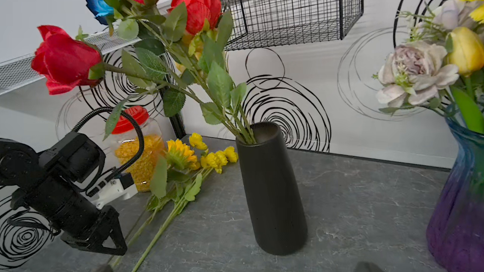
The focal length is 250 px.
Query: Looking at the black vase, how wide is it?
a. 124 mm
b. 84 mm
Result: b. 84 mm
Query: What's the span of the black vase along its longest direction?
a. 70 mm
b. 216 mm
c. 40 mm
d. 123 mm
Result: b. 216 mm
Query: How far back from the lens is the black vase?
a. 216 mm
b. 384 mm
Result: b. 384 mm
